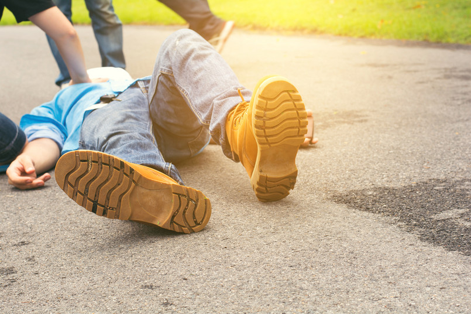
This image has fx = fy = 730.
is the light blue shirt at (68, 112) closer than 10 ft to the camera
Write 1 for yes and 0 for no.
1

What's the distance to the blue jeans at (168, 108) from the camera position in feet? No need to be exact.
6 ft

Tell me the distance from the viewpoint to the yellow work boot at (131, 191). (Unit: feet) No need to be exact.
5 ft

What distance is there between the yellow work boot at (131, 191) and the light blue shirt at (68, 112) in feet? No need to be exact.
2 ft

